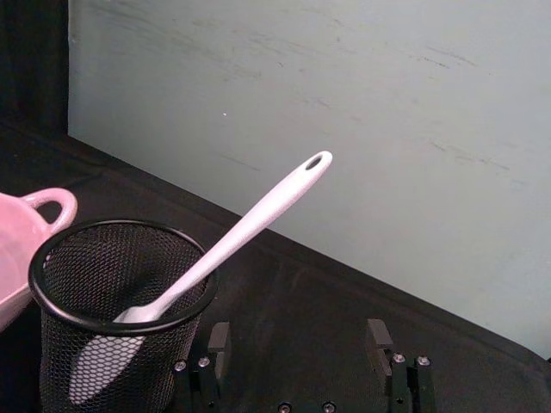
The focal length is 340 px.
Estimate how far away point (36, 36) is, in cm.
72.8
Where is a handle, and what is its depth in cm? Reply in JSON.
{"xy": [299, 181], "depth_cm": 18.1}
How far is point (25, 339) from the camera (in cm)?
24.7
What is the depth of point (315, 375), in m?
0.285
